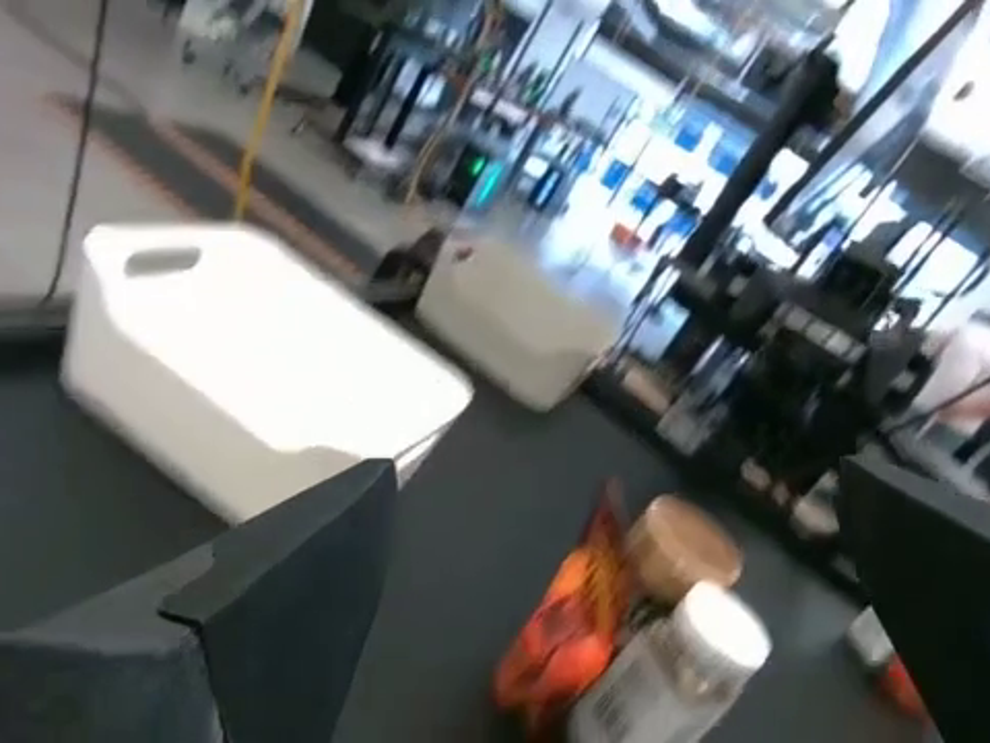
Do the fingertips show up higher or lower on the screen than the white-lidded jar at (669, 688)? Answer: higher
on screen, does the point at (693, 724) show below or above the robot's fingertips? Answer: below
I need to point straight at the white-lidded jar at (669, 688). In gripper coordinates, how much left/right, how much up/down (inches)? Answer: 1.7 inches to the right / 7.1 inches down
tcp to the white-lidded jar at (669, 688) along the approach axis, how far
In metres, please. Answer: ~0.139 metres
